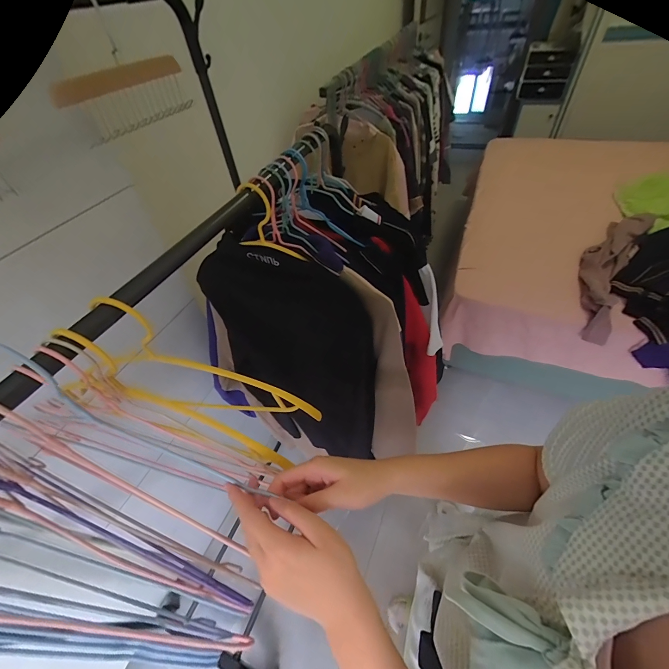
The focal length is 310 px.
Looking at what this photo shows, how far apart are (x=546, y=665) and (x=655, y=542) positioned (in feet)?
0.32

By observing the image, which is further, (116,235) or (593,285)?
(593,285)

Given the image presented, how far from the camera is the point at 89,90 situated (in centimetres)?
49.3

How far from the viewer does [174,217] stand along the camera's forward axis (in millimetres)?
723

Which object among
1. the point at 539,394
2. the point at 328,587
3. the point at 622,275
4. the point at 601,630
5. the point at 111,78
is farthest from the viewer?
the point at 539,394

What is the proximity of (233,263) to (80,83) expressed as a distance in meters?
0.34

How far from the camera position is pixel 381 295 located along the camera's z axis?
52.7 cm

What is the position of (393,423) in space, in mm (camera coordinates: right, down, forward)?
(132, 198, 701)

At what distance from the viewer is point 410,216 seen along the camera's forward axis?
55.38 inches

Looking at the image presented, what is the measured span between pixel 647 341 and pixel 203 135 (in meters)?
1.46

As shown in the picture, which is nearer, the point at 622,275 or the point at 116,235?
the point at 116,235

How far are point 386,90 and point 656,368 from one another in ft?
4.92

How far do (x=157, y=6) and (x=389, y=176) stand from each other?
91.0 cm

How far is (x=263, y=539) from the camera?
0.859ft

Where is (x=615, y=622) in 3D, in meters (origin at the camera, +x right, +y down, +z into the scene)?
(0.149, 0.153, 0.166)

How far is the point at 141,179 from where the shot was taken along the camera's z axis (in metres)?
0.66

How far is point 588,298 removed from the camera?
42.61 inches

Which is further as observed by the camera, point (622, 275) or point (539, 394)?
point (539, 394)

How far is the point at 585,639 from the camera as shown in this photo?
0.17m

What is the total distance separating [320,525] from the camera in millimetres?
270

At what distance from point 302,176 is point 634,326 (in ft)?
3.90

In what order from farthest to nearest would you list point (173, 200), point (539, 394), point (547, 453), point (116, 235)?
point (539, 394) > point (173, 200) > point (116, 235) > point (547, 453)

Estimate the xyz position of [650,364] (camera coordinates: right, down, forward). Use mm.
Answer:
(1070, 103, 1060)
